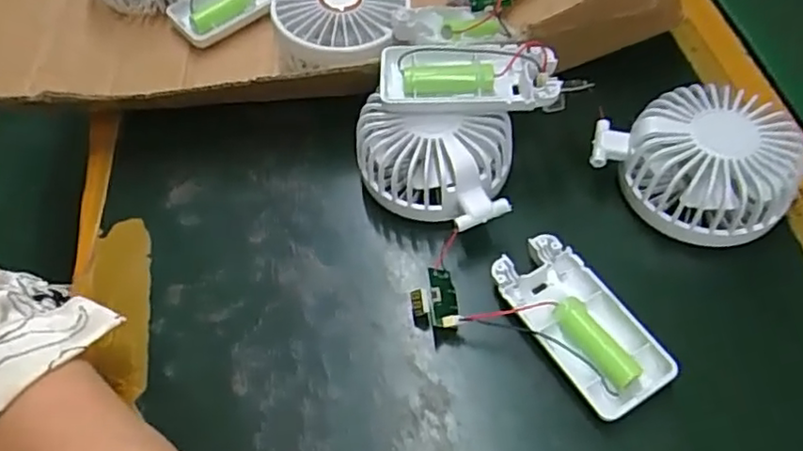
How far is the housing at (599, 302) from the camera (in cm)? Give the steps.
Endpoints: (528, 239), (653, 394)
Actual span ≈ 9.8 cm
Apparent span = √((653 - 528)² + (394 - 239)²) = 199 px
Focal length ≈ 650 px
Distance from the camera = focal length × actual span / apparent span = 650 × 9.8 / 199 = 32.0 cm
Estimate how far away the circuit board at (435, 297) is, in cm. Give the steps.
Endpoints: (433, 267), (433, 328)
Actual span ≈ 3.1 cm
Apparent span = 328 - 267 = 61 px
Distance from the camera = focal length × actual span / apparent span = 650 × 3.1 / 61 = 33.0 cm
